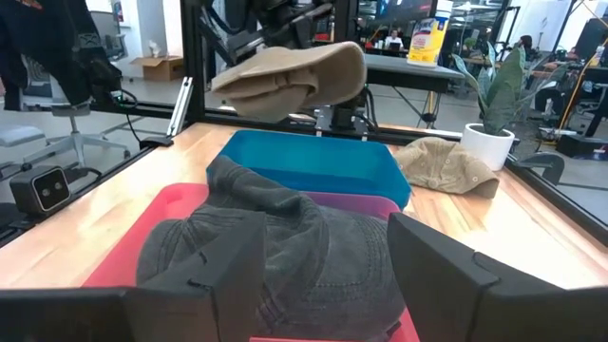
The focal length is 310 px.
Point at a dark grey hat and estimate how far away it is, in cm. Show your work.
Location: (330, 299)
Endpoints: (256, 320), (306, 196)
Apparent size = sqrt((306 - 256)^2 + (320 - 196)^2) = 134 px
Real size: about 10.5 cm
Depth = focal length * real size / apparent size = 310 * 10.5 / 134 = 24.3 cm
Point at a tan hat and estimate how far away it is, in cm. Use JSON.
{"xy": [440, 167], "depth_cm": 56.2}
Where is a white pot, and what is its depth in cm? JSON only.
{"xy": [488, 146], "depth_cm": 62.2}
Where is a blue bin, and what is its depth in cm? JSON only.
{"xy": [334, 165], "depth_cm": 53.7}
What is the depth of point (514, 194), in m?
0.548
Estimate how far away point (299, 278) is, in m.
0.224
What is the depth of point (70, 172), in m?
0.412
